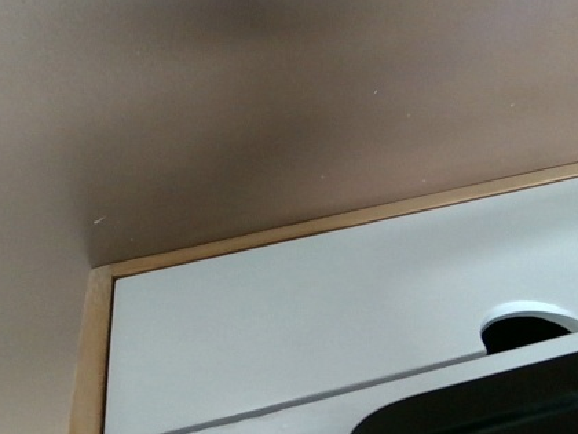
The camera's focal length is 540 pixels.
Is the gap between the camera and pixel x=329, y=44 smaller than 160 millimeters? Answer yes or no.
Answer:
no
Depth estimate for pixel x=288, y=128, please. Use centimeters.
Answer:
Pixel x=288, y=128 sits about 25.7 centimeters away.
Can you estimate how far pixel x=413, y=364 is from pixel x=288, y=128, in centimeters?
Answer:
Close to 12.2 centimeters.
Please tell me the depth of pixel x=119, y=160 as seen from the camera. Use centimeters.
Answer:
Roughly 24.3 centimeters.
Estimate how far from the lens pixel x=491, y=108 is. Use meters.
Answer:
The camera is 0.280 meters from pixel x=491, y=108.
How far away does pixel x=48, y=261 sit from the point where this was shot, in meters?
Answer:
Its depth is about 0.259 meters.
